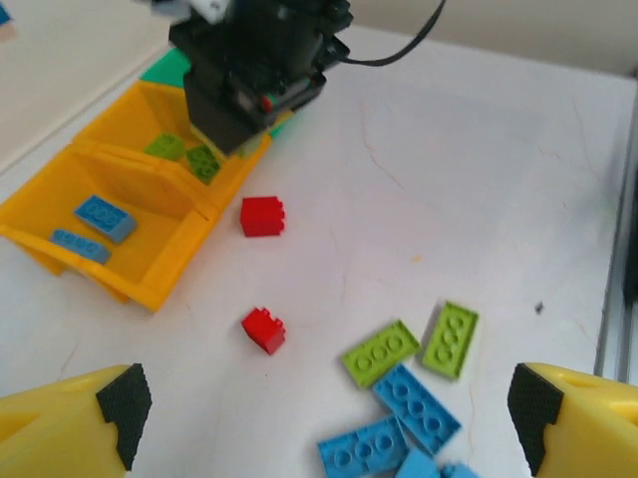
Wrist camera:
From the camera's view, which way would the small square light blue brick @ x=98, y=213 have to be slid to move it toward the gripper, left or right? right
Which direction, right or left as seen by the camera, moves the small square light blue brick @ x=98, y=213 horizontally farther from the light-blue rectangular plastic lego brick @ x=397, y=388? left
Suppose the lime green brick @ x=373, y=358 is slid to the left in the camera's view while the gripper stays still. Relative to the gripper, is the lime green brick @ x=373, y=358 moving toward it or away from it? toward it
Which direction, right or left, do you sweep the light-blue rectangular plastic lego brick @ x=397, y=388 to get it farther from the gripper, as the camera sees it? right
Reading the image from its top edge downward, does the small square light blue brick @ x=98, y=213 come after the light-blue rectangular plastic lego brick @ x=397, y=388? no
